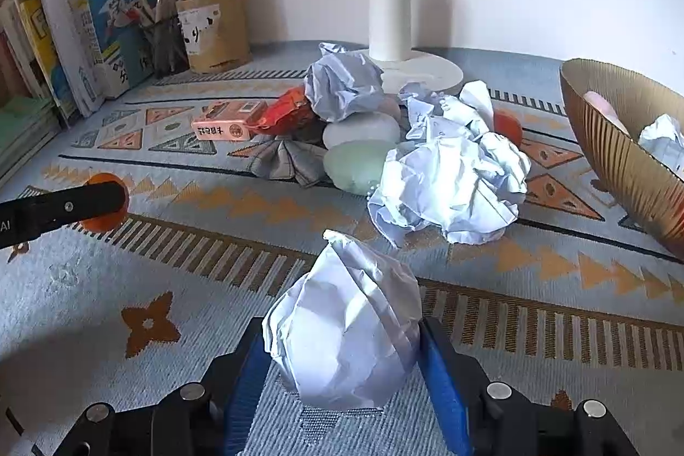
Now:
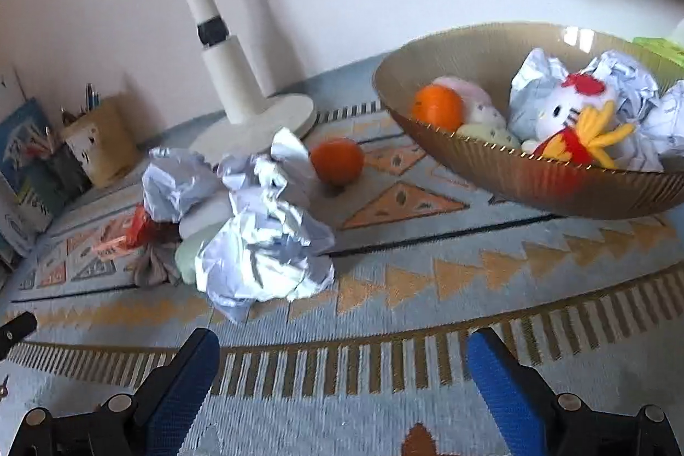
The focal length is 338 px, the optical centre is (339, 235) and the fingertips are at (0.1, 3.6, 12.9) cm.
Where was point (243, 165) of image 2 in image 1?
[425, 97]
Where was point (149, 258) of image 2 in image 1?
[276, 151]
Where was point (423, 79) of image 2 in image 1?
[583, 92]
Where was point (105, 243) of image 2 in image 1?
[213, 121]
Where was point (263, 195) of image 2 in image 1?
[460, 131]
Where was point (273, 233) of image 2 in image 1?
[495, 168]
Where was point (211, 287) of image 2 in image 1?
[403, 197]
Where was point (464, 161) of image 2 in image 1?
[633, 174]
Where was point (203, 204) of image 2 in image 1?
[364, 117]
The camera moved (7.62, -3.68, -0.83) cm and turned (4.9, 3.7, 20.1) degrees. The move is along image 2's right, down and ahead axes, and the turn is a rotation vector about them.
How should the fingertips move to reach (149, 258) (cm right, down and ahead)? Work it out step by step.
Same point in image 1: (276, 151)
Lens distortion: too large to triangulate
Estimated depth ≈ 23.3 cm
Right of the camera ≈ -14.8 cm
Down from the camera ≈ 1.8 cm
From the fingertips = (right, down, depth) - fingertips = (-14.8, 1.8, 23.3) - (0.1, 3.6, 12.9) = (-14.9, -1.8, 10.4) cm
Between the fingers? no
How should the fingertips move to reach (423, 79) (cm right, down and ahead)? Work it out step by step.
Same point in image 1: (583, 92)
Lens distortion: too large to triangulate
Estimated depth ≈ 25.2 cm
Right of the camera ≈ 7.0 cm
Down from the camera ≈ -13.0 cm
From the fingertips = (right, down, depth) - fingertips = (7.0, -13.0, 25.2) - (0.1, 3.6, 12.9) = (6.9, -16.6, 12.3) cm
Between the fingers? no
